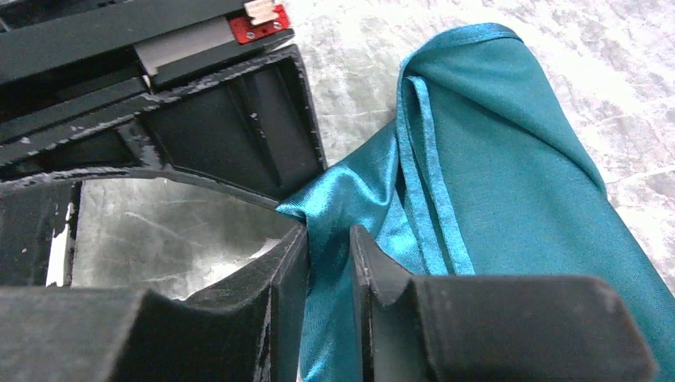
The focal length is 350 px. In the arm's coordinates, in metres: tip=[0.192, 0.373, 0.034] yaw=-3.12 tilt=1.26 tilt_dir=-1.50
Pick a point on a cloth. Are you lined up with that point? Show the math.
Cloth: at (470, 186)
Where the gripper would land if lowered vertically: (330, 232)
Offset right in the picture ≈ 0.064 m
Offset up in the picture ≈ 0.023 m
Picture right, in the arm's axes = (cos(yaw), sin(yaw)) = (cos(-3.12), sin(-3.12)) = (-1.000, -0.022)
Picture up, in the arm's axes = (-sin(yaw), cos(yaw)) = (0.022, -1.000)
Move = offset right × picture right + offset up × picture up = 0.064 × (-1.000, -0.022) + 0.023 × (0.022, -1.000) = (-0.063, -0.024) m
Goal = tip + move = (0.192, 0.373) + (-0.063, -0.024) = (0.129, 0.349) m
Length of the move = √((-0.063)² + (-0.024)²) = 0.067 m
Lined up (within 0.02 m)? 0.067 ≥ 0.02, so no
